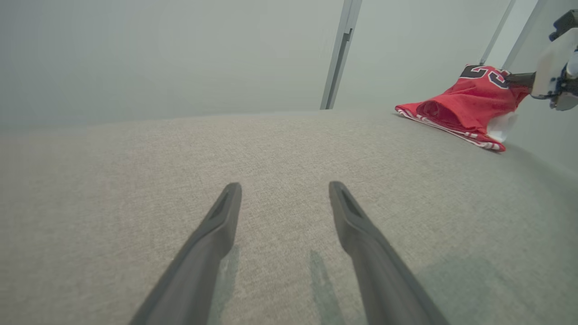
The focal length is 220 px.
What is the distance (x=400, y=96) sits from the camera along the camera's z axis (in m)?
0.97

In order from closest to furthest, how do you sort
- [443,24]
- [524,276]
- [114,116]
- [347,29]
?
[524,276]
[114,116]
[347,29]
[443,24]

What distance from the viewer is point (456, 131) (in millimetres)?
371

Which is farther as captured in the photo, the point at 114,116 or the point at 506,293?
the point at 114,116

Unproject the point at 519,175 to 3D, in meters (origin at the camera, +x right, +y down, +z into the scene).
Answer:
(0.298, 0.003, 0.273)

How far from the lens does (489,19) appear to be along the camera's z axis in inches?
38.26

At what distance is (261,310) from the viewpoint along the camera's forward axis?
0.10 metres

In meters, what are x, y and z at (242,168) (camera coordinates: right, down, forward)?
(-0.040, -0.004, 0.191)

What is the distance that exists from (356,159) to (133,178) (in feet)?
0.65

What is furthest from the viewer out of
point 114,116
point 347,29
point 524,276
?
point 347,29

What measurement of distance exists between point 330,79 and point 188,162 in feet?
2.24

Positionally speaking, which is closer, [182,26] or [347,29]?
[182,26]

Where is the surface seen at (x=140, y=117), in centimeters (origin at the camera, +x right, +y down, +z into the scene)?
(-36.3, -13.7, 53.2)

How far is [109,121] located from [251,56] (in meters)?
0.38

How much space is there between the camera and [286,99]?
0.71 metres

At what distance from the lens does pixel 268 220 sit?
144mm

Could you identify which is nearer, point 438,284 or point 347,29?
point 438,284

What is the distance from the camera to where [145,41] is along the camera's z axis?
460 mm

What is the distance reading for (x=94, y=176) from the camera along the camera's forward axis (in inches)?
6.21

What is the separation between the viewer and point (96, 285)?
0.319 ft

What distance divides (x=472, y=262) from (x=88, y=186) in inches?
10.39

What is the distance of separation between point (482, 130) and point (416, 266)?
35.1cm

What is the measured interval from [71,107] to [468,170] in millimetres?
720
